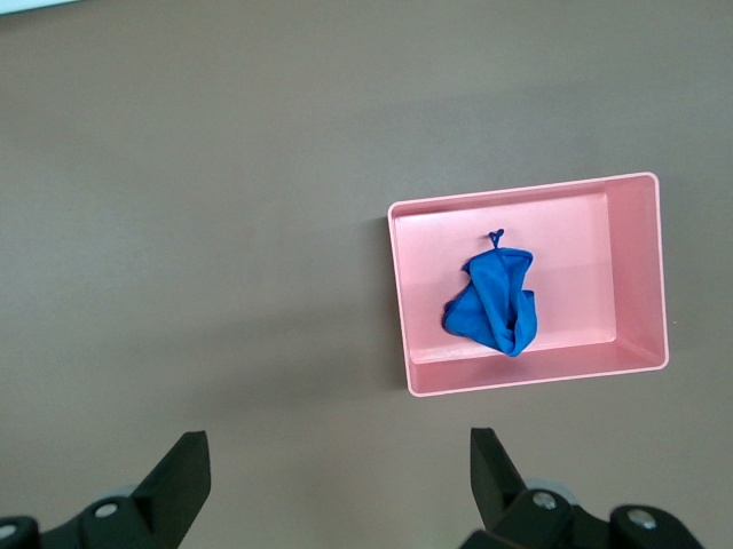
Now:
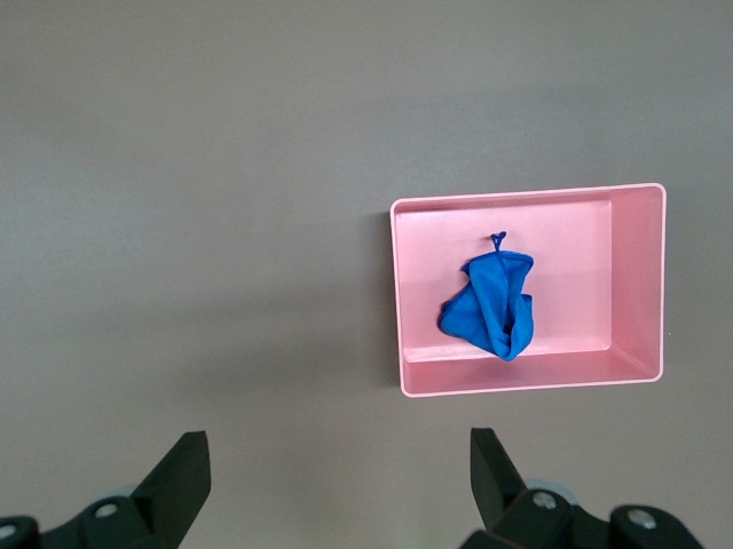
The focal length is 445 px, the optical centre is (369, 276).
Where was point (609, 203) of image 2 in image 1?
[605, 195]
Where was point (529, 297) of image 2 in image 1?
[531, 293]
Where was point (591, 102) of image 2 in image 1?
[579, 98]
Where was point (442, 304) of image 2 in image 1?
[445, 304]
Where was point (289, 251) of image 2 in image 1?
[292, 260]
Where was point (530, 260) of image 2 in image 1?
[530, 255]
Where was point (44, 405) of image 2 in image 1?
[60, 424]
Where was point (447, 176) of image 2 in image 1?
[442, 178]
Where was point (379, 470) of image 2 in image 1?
[392, 474]
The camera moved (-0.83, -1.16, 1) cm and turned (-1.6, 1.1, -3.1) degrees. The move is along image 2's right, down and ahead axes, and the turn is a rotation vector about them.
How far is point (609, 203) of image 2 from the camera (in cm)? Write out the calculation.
Same point in image 1: (605, 195)
Lens distortion: small
Without the rotation = (605, 195) rotated by (1.6, -1.1, 3.1) degrees = (600, 196)
Parallax in x = 600 - 609 = -9 px, too small to triangulate
Depth: about 60.3 cm
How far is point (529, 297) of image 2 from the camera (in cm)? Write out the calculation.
Same point in image 1: (531, 293)
Lens distortion: small
Without the rotation = (531, 293) rotated by (1.6, -1.1, 3.1) degrees = (520, 289)
Parallax in x = 520 - 529 = -9 px, too small to triangulate
Depth: about 61.1 cm
